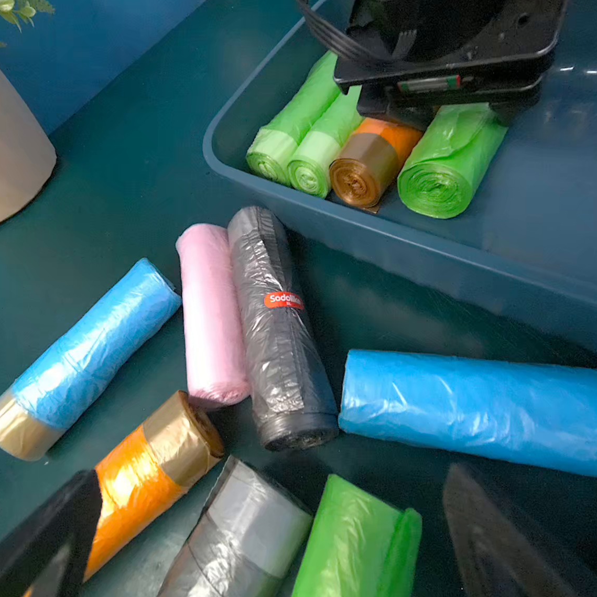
### Which way would a fan aimed from the bright green roll seen at (444,169) at the dark grey roll seen at (291,387) push the air, right or left as seen by the camera?
left

### If the bright green roll seen at (444,169) were knocked directly away from the pink roll seen at (214,333), would it slide toward the left or right edge of the picture?
right

### Which has less clearance from the photo's bottom edge, the bright green roll seen at (444,169) or the pink roll seen at (214,333)?
the pink roll

